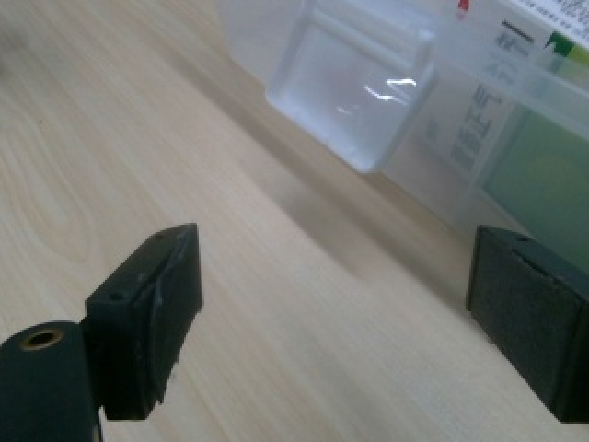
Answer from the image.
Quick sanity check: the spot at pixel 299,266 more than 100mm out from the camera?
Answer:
yes
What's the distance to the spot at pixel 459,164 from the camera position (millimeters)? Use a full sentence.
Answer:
From where the picture was taken, the spot at pixel 459,164 is about 172mm away.
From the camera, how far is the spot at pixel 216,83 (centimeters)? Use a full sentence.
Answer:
The camera sees the spot at pixel 216,83 at a depth of 27.0cm.
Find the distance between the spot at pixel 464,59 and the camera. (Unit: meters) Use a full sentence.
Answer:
The z-distance from the camera to the spot at pixel 464,59 is 0.132m.
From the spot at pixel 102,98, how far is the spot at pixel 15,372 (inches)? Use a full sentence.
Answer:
Measured in 3D, the distance from the spot at pixel 102,98 to the spot at pixel 15,372 is 10.1in.
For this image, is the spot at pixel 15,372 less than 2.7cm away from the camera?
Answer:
no
